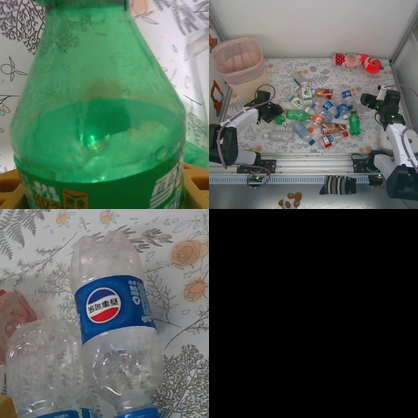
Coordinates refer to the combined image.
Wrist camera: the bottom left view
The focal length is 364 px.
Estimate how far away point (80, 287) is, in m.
0.272
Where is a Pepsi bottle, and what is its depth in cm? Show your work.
Position in the image: (113, 328)
Edge pixels: (83, 343), (155, 331)
Size in pixels = sqrt((155 - 83)^2 + (343 - 331)^2) = 73 px
True size ≈ 5.3 cm
Depth = focal length * true size / size in pixels = 364 * 5.3 / 73 = 26.4 cm
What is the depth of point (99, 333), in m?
0.253
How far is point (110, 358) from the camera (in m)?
0.249
